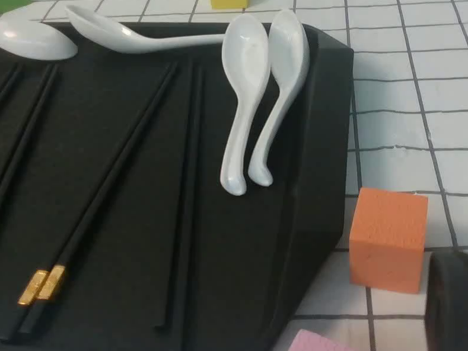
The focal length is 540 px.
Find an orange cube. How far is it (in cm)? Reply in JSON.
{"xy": [389, 239], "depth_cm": 25.9}
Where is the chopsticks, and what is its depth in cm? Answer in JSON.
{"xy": [98, 194], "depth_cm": 34.7}
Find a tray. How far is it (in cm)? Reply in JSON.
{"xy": [259, 235], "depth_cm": 31.3}
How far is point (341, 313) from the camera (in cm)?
27.3
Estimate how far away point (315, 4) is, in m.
0.53
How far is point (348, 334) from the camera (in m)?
0.27
